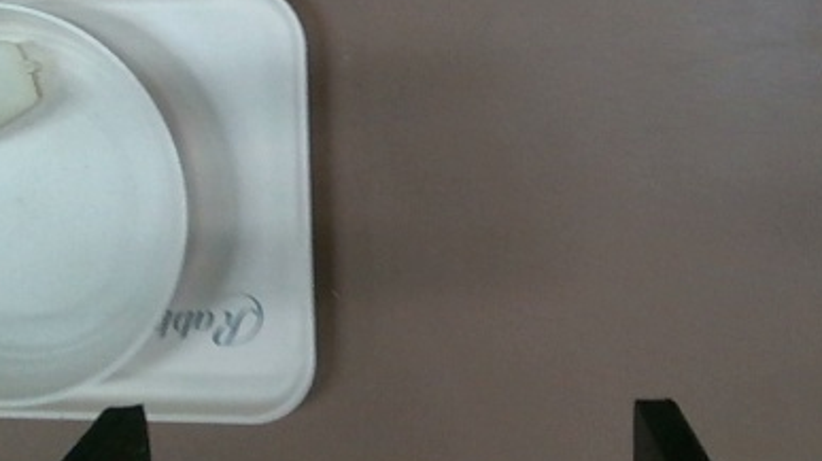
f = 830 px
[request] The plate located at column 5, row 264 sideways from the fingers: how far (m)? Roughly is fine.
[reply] Left 0.22 meters.
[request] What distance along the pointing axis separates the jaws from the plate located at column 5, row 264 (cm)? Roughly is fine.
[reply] About 26 centimeters.
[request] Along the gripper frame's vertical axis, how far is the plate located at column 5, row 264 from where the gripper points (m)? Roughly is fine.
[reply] Down 0.05 meters.
